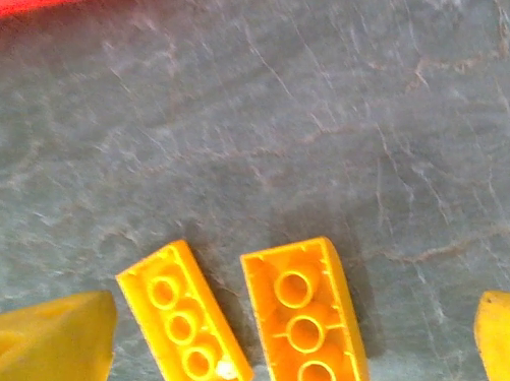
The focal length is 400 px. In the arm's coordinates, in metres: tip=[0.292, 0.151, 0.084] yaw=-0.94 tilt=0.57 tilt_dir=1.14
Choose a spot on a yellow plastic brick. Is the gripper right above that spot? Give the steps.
Yellow plastic brick: pixel (309, 336)
Spot straight below the gripper: (336, 266)
Error right in the picture: about -0.010 m
Error up in the picture: about -0.025 m
Picture right, in the arm's axes = (cos(yaw), sin(yaw)) = (cos(-0.94), sin(-0.94)) = (0.590, -0.808)
Picture up, in the arm's axes = (-sin(yaw), cos(yaw)) = (0.808, 0.590)
Move = error right * picture right + error up * picture up = -0.010 * (0.590, -0.808) + (-0.025) * (0.808, 0.590) = (-0.026, -0.007) m
New position = tip + move = (0.292, 0.151) + (-0.026, -0.007) = (0.266, 0.144) m
Length of the move = sqrt((-0.026)^2 + (-0.007)^2) = 0.027 m
Lined up (within 0.02 m)? 0.027 >= 0.02, so no
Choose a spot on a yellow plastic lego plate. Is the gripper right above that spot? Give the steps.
Yellow plastic lego plate: pixel (200, 357)
Spot straight below the gripper: (336, 266)
Error right in the picture: about -0.058 m
Error up in the picture: about -0.043 m
Picture right, in the arm's axes = (cos(yaw), sin(yaw)) = (cos(-0.94), sin(-0.94)) = (0.590, -0.808)
Picture up, in the arm's axes = (-sin(yaw), cos(yaw)) = (0.808, 0.590)
Move = error right * picture right + error up * picture up = -0.058 * (0.590, -0.808) + (-0.043) * (0.808, 0.590) = (-0.069, 0.021) m
New position = tip + move = (0.292, 0.151) + (-0.069, 0.021) = (0.223, 0.172) m
Length of the move = sqrt((-0.069)^2 + 0.021^2) = 0.072 m
Lined up (within 0.02 m)? 0.072 >= 0.02, so no
